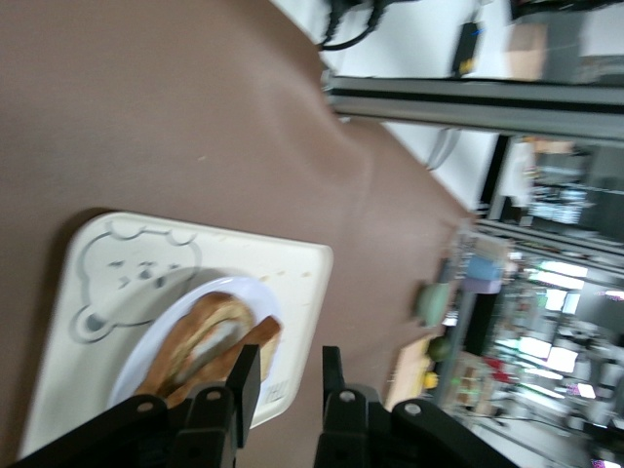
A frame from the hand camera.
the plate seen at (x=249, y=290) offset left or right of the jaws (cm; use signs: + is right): -6.5
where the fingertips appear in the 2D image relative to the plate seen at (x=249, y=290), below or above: below
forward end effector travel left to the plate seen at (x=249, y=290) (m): 0.265
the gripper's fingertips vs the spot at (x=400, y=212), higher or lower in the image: lower
